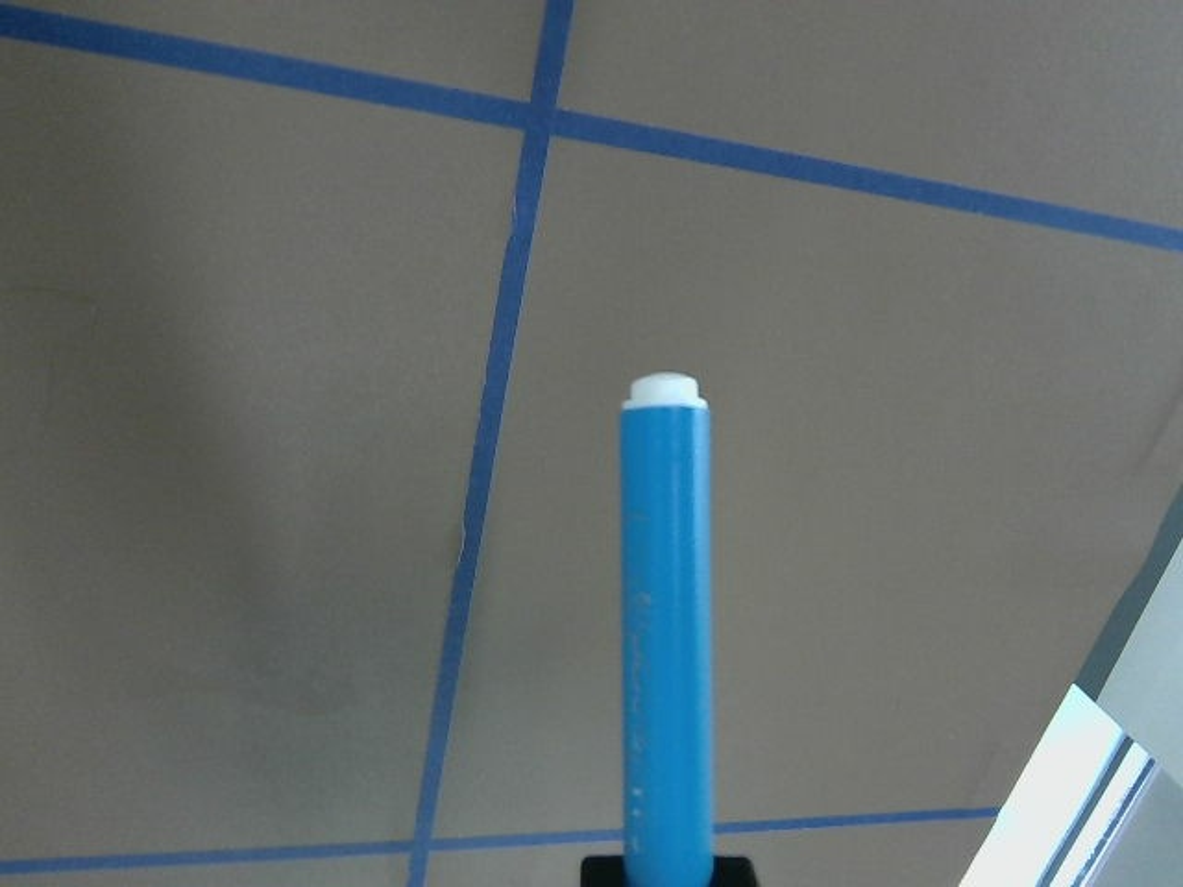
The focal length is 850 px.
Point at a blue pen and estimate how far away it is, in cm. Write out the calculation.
Location: (662, 416)
Edges: (624, 630), (709, 629)
Apparent size = √((709 - 624)² + (630 - 629)²) = 85 px
Actual size ≈ 1.3 cm
Depth = focal length · actual size / apparent size = 850 · 1.3 / 85 = 13.0 cm
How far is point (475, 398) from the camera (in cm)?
37.3
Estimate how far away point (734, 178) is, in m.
0.351
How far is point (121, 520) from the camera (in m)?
0.362
